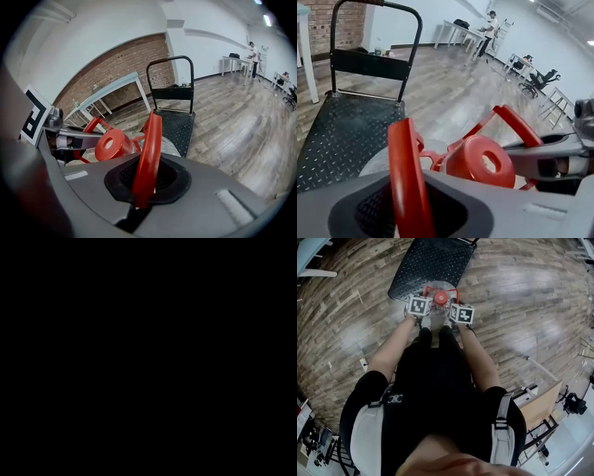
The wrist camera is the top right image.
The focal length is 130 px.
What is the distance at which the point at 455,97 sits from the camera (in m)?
1.712

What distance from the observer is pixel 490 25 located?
11.486 ft

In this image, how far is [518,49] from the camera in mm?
5205

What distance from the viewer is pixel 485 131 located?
1502 millimetres

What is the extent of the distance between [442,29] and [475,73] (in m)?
1.283

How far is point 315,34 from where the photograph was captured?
2.461 ft

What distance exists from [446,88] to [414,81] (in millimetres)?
447

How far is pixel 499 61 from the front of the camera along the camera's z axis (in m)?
5.743

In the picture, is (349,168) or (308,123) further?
(308,123)

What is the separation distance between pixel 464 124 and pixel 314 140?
51.31 inches

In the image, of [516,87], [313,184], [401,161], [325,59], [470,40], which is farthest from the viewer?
[470,40]

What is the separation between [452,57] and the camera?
298.5 centimetres

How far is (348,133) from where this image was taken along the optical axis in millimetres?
579

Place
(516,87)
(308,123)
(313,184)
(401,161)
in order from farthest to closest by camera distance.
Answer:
1. (516,87)
2. (308,123)
3. (313,184)
4. (401,161)

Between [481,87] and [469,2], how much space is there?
2.761 metres

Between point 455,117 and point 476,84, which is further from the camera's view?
point 476,84

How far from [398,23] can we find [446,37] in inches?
80.14

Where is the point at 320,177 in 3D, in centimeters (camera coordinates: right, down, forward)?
(-52.3, 28.8, 38.1)

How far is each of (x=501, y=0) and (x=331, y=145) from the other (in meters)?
7.277

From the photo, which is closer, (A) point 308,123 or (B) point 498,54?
(A) point 308,123

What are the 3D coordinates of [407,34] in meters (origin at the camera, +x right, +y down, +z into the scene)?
(-0.628, -1.568, 2.024)

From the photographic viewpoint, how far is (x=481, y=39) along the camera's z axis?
2533 mm

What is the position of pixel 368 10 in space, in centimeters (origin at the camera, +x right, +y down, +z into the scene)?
(-86.9, -136.1, 109.0)
